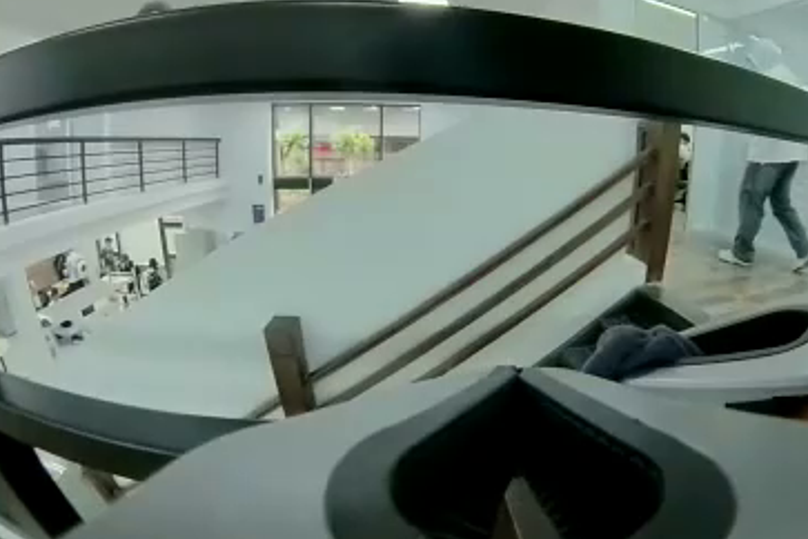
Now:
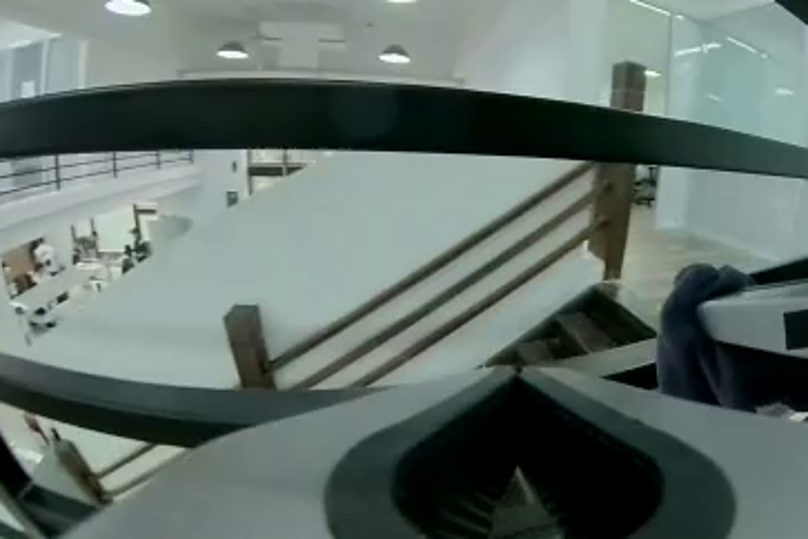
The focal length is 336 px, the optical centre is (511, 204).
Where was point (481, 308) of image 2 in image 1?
[526, 314]
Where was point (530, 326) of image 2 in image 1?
[575, 331]
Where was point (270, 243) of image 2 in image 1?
[312, 252]
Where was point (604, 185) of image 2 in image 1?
[645, 189]
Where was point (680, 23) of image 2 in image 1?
[705, 24]
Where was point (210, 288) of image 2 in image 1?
[244, 301]
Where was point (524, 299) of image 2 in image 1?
[567, 304]
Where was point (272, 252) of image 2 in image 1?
[314, 261]
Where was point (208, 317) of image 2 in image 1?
[245, 329]
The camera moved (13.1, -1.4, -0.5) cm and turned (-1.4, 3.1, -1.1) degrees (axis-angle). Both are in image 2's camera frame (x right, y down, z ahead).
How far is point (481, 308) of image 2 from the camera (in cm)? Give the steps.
Same point in image 1: (526, 314)
Lens distortion: small
Without the rotation = (526, 314) rotated by (1.4, -3.1, 1.1) degrees = (506, 305)
Shift in x = 506 - 481 = 25 px
Pixels from centre = 506 - 511 = -5 px
Depth = (focal length · move right - pixels from centre · move ahead) / shift = (336 · 13.1 - (-5) · (-0.5)) / 25 = (4401.6 - 2.5) / 25 = 4399.1 / 25 = 176.0 cm
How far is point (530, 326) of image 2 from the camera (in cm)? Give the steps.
Same point in image 1: (575, 331)
Lens distortion: small
Without the rotation = (575, 331) rotated by (1.4, -3.1, 1.1) degrees = (554, 322)
Shift in x = 554 - 530 = 24 px
Pixels from centre = 554 - 511 = 43 px
Depth = (focal length · move right - pixels from centre · move ahead) / shift = (336 · 13.1 - 43 · (-0.5)) / 24 = (4401.6 - (-21.5)) / 24 = 4423.1 / 24 = 184.3 cm
